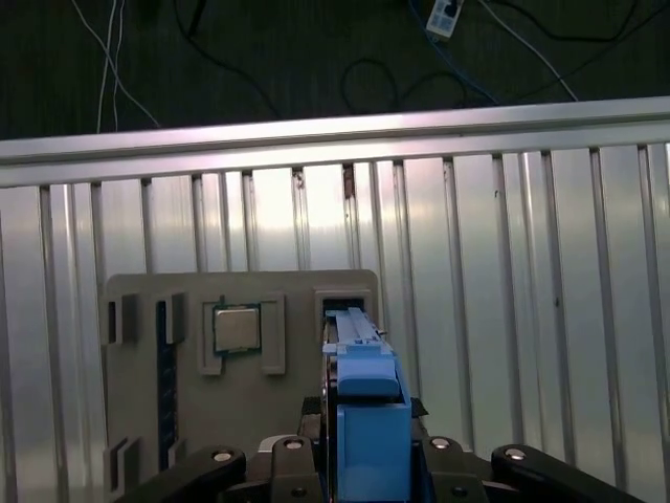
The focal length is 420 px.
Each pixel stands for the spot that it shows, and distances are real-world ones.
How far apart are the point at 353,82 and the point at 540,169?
953mm

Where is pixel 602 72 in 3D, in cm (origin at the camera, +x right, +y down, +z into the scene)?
(79.0, -53.6, 120.1)

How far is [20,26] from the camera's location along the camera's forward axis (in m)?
1.17

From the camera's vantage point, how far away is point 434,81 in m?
1.19

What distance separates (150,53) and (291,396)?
3.931 ft

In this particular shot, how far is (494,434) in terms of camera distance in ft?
1.07

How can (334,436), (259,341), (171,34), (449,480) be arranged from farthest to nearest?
(171,34) > (259,341) > (334,436) > (449,480)

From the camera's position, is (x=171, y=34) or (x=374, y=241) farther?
(x=171, y=34)

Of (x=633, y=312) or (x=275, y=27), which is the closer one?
(x=633, y=312)

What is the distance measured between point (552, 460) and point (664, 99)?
35.7 cm

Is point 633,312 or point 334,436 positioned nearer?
point 334,436

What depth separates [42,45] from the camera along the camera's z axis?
1.17 meters

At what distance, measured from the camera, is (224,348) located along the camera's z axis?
30.6cm

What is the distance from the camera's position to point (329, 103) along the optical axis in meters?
1.18

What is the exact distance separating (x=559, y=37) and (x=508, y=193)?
3.841 feet

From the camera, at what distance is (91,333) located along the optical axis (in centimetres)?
32.4

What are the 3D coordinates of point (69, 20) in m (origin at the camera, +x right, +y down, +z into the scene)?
(-0.749, -0.672, 1.171)

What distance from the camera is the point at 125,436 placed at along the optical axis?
12.36 inches

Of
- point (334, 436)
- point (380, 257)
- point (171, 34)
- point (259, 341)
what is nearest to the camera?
point (334, 436)

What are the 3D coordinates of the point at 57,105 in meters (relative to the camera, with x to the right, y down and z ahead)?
(-0.784, -0.430, 1.170)

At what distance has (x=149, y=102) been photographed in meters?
1.17

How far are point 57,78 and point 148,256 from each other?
1.17m

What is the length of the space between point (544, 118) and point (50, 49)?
4.503 ft
